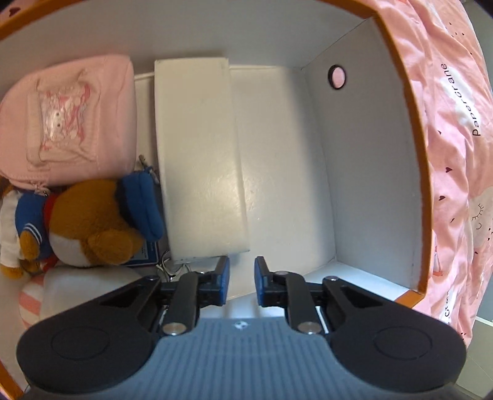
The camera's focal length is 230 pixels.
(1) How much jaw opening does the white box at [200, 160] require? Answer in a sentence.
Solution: The white box at [200, 160] is roughly 5.7 cm across.
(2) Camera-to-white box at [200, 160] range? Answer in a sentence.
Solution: By my estimate, the white box at [200, 160] is 15.6 cm from the camera.
